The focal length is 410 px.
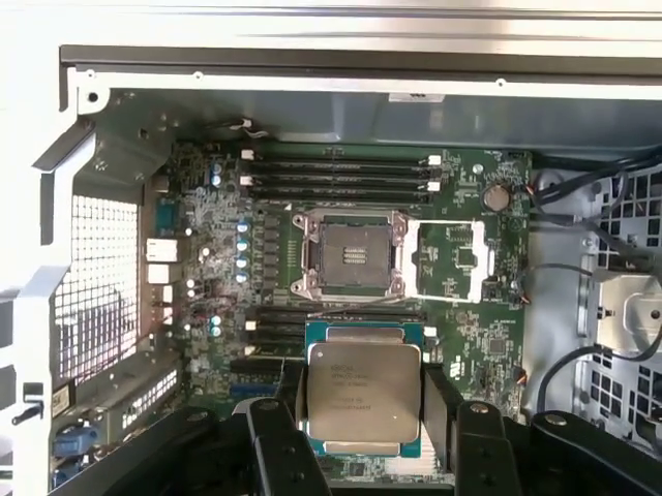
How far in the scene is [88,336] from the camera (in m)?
0.246

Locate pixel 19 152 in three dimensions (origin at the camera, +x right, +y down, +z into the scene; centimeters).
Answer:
(-14.7, -4.8, 19.1)

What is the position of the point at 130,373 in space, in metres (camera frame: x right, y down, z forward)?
(-0.141, 0.085, 0.285)

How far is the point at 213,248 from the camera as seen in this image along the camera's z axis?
33.8cm

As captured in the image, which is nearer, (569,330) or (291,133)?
(291,133)

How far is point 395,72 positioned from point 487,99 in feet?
0.206

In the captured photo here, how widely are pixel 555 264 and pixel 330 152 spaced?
0.217 m

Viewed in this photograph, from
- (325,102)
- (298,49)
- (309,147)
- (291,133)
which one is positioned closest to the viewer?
(298,49)

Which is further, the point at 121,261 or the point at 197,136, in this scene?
the point at 197,136

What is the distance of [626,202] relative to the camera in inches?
12.28

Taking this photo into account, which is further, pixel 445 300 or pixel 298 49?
pixel 445 300

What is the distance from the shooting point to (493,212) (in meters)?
0.336

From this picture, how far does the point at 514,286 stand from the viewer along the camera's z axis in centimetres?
33.8

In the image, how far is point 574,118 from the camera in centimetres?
24.7

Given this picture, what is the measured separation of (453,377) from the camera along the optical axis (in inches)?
13.51

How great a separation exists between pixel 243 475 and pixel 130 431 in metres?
0.201

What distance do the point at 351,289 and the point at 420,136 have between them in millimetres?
132

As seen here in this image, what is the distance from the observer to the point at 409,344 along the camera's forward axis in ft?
0.515

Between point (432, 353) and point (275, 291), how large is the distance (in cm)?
13.9

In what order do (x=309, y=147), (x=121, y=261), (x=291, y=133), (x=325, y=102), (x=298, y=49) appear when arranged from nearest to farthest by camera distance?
(x=298, y=49)
(x=325, y=102)
(x=121, y=261)
(x=291, y=133)
(x=309, y=147)

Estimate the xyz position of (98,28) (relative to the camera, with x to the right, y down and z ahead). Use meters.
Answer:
(-0.108, -0.104, 0.187)

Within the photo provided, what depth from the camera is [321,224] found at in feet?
1.101

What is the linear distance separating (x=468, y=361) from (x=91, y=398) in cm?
27.8
